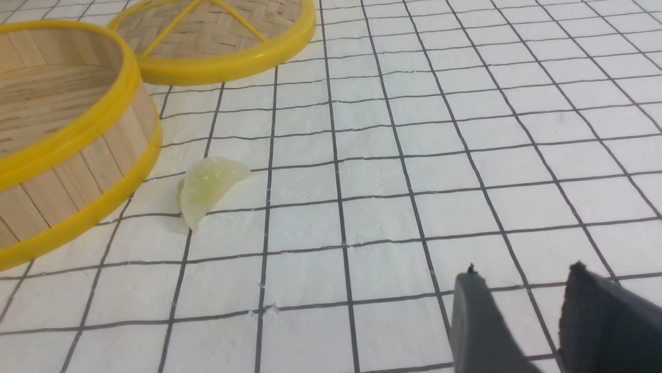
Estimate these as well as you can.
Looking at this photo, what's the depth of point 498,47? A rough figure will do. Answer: Approximately 44 cm.
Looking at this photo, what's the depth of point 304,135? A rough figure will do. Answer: Approximately 36 cm.
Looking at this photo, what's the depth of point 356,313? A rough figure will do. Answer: Approximately 24 cm.
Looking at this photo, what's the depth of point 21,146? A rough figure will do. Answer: Approximately 33 cm.
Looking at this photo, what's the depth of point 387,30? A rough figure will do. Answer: Approximately 49 cm.
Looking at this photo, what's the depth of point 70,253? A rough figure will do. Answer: Approximately 29 cm.
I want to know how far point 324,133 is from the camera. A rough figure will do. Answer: It's about 36 cm away.
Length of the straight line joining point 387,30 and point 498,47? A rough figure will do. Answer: They're about 11 cm apart.
